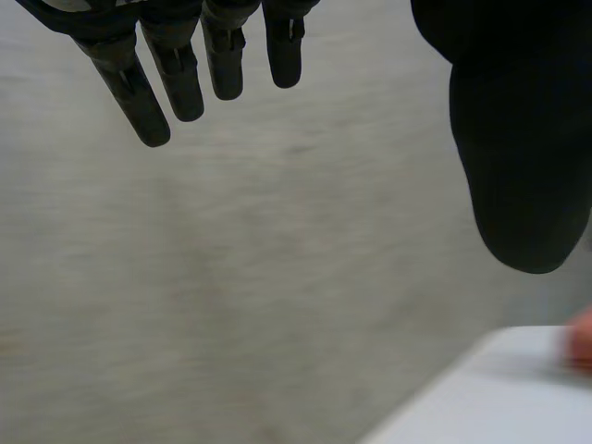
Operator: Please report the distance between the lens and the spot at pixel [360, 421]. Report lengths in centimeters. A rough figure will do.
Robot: ~68 centimeters.
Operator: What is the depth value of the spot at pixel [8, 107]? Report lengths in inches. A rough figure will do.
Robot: ~22 inches.
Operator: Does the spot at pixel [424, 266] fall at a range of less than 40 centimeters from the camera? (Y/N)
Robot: N.
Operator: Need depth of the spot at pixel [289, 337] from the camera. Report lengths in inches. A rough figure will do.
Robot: ~26 inches.
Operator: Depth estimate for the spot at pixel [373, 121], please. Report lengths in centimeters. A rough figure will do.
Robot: ~89 centimeters.
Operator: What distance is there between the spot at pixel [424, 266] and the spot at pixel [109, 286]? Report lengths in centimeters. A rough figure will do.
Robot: ~65 centimeters.
